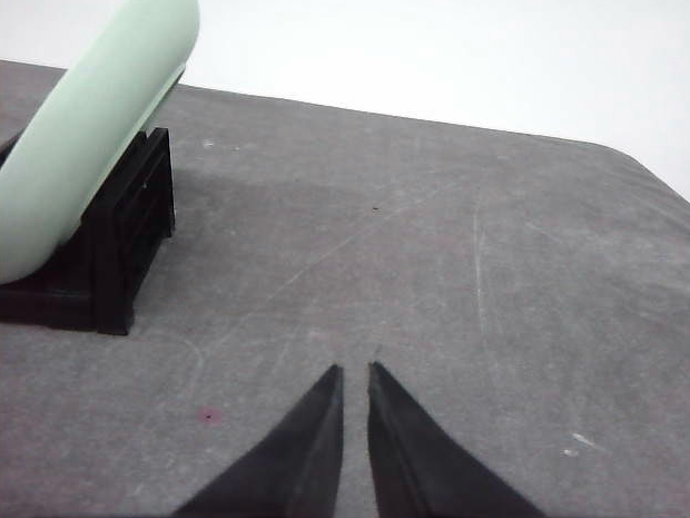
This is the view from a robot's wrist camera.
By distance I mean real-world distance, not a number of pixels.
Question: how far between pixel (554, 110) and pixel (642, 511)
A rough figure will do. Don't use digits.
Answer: fifty-nine centimetres

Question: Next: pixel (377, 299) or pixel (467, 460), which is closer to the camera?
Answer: pixel (467, 460)

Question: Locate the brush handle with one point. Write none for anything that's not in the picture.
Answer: none

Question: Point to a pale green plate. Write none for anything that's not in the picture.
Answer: (96, 118)

